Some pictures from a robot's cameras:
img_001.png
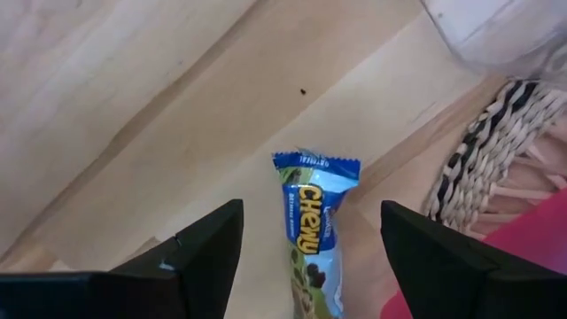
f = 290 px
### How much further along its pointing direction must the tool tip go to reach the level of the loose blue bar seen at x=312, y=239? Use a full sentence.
Only counting the approach direction, the loose blue bar seen at x=312, y=239 is forward of the fingertip plane by 0.015 meters.

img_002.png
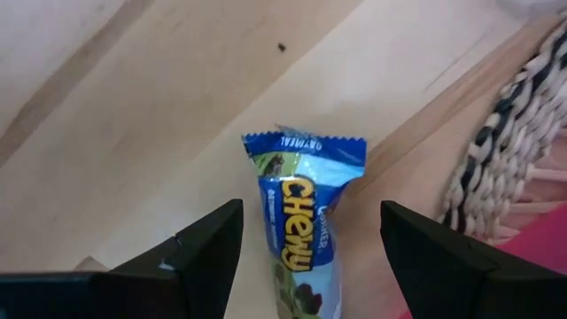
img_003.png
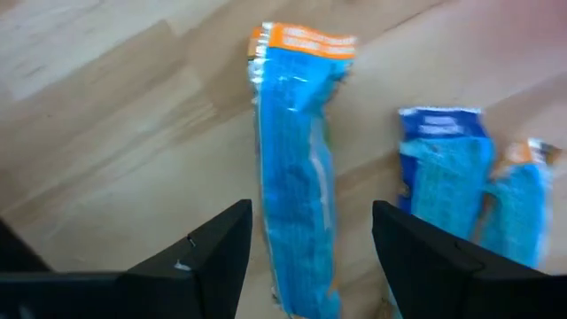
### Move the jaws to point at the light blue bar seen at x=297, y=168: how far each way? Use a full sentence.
In the wrist camera view, aligning the jaws with the light blue bar seen at x=297, y=168 takes a move of 0.006 meters to the left and 0.020 meters up.

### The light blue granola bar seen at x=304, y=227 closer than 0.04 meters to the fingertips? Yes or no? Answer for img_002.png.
Yes.

